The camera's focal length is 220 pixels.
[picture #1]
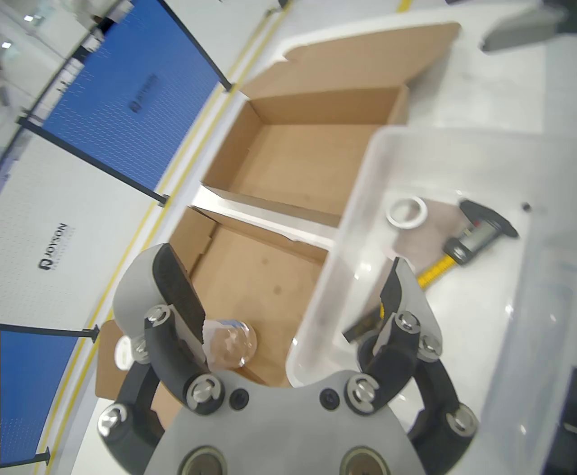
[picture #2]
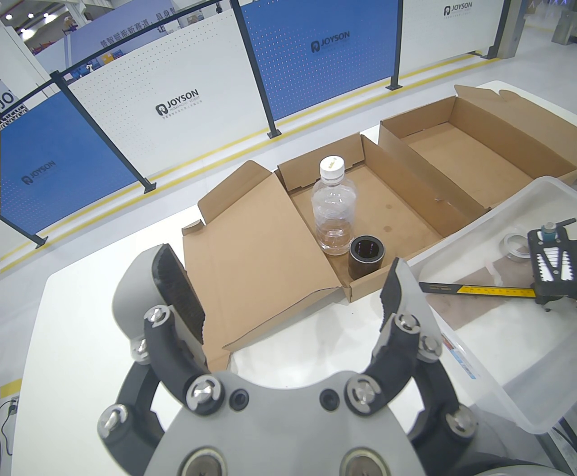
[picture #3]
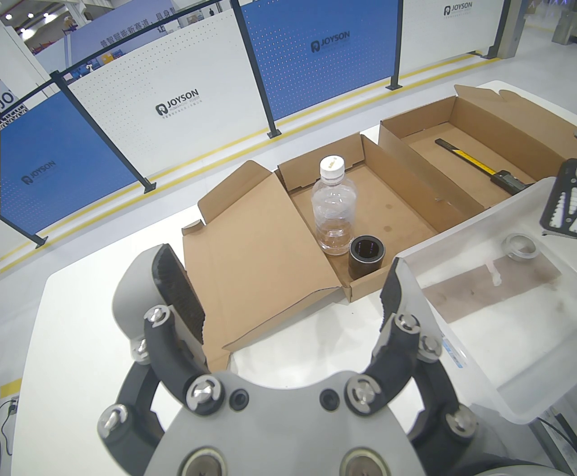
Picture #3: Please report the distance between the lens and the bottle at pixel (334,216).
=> 0.31 m
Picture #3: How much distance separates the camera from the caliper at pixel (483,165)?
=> 0.43 m
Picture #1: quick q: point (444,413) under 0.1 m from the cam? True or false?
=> True
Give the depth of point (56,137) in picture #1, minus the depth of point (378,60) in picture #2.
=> -0.62 m
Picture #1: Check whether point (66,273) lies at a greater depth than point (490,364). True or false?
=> True
